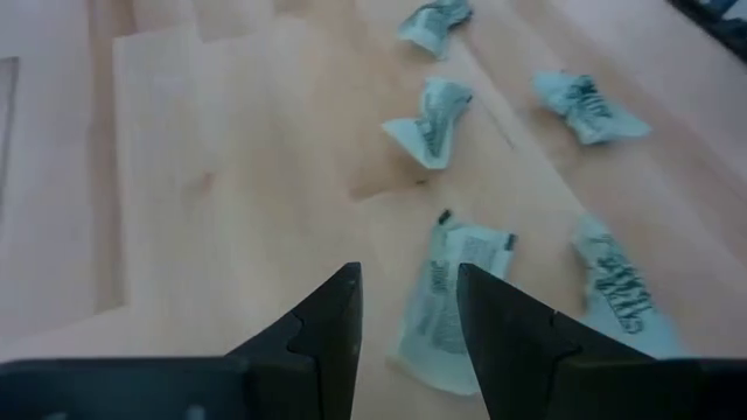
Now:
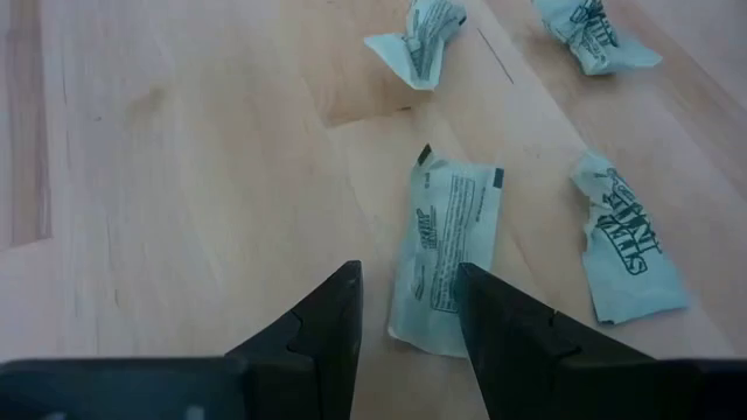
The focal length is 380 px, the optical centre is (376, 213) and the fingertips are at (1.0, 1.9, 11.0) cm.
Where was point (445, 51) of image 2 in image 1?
[455, 128]
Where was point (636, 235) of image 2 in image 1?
[631, 296]
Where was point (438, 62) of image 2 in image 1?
[448, 140]
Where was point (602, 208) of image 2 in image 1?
[598, 271]
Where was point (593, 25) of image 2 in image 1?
[587, 99]
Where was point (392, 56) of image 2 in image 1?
[408, 139]
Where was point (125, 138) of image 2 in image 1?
[182, 215]
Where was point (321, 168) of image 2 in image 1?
[348, 237]
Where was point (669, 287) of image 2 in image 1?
[664, 344]
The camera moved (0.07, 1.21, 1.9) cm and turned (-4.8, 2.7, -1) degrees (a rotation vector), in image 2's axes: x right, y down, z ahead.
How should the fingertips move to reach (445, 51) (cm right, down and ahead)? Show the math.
Match in image 1: (455, 128)
Lens distortion: small
Corrected for the turn = (455, 128) rotated by (4.8, -2.7, 1) degrees = (440, 96)
Parallax in y = 96 − 51 = 45 px
Pixels from centre = 96 − 213 = -117 px
Depth = (focal length × move down − pixels from centre × move ahead) ÷ parallax = (380 × 1.21 − (-117) × 1.9) ÷ 45 = (459.8 − (-222.3)) ÷ 45 = 682.1 ÷ 45 = 15.2 cm
Right of the camera = (x − centre x) × depth ÷ focal length = (445 − 376) × 15.2 ÷ 380 = 2.8 cm
Down from the camera = (y − centre y) × depth ÷ focal length = (51 − 213) × 15.2 ÷ 380 = -6.5 cm
Offset = (right, down, depth) − fingertips = (2.8, -6.5, 15.2) − (1.0, 1.9, 11.0) = (1.8, -8.4, 4.2) cm
Is that point where the fingertips would close? no
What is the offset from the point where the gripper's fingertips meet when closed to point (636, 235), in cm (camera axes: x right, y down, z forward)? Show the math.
Match in image 1: (631, 296)
Lens distortion: small
Corrected for the turn = (631, 296) rotated by (4.8, -2.7, 1) degrees = (601, 265)
Parallax in x = 601 − 636 = -35 px
Pixels from centre = 601 − 376 = 225 px
Depth = (focal length × move right − pixels from centre × move ahead) ÷ parallax = (380 × 0.07 − 225 × 1.9) ÷ (-35) = (26.6 − 427.5) ÷ (-35) = -400.9 ÷ (-35) = 11.5 cm
Right of the camera = (x − centre x) × depth ÷ focal length = (636 − 376) × 11.5 ÷ 380 = 7.9 cm
Down from the camera = (y − centre y) × depth ÷ focal length = (235 − 213) × 11.5 ÷ 380 = 0.7 cm
Offset = (right, down, depth) − fingertips = (7.9, 0.7, 11.5) − (1.0, 1.9, 11.0) = (6.9, -1.2, 0.5) cm
Is that point where the fingertips would close? no
